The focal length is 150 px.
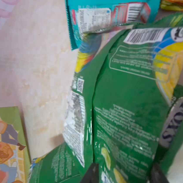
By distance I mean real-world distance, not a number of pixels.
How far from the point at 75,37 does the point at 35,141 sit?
0.828ft

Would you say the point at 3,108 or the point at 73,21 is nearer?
the point at 73,21

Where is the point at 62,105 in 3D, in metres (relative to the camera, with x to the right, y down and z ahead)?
(-0.049, 0.024, 0.290)

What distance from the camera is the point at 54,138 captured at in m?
0.31

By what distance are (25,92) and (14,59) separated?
0.12 meters

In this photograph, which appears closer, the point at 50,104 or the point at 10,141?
the point at 50,104

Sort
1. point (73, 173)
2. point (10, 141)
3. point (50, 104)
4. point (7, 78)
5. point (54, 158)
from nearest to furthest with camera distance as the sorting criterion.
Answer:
point (73, 173) < point (54, 158) < point (50, 104) < point (10, 141) < point (7, 78)

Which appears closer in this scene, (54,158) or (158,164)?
(158,164)

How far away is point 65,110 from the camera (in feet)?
0.94

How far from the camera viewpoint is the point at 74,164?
196mm

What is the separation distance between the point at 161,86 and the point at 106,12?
12.3 centimetres

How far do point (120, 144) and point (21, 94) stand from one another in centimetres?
39.2

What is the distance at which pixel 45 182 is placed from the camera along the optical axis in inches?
8.63

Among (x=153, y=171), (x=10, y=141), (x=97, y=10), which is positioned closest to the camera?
(x=153, y=171)

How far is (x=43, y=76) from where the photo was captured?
1.136ft

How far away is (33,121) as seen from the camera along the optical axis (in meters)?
0.38

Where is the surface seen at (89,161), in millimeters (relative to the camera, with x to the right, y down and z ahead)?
(0, 52, 121)

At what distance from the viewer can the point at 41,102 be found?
0.35m

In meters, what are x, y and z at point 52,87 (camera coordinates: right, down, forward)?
(-0.074, -0.008, 0.319)

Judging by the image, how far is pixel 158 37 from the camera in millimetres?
78

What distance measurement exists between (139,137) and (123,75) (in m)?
0.04

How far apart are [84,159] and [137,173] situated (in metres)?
0.06

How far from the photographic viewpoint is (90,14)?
0.18 m
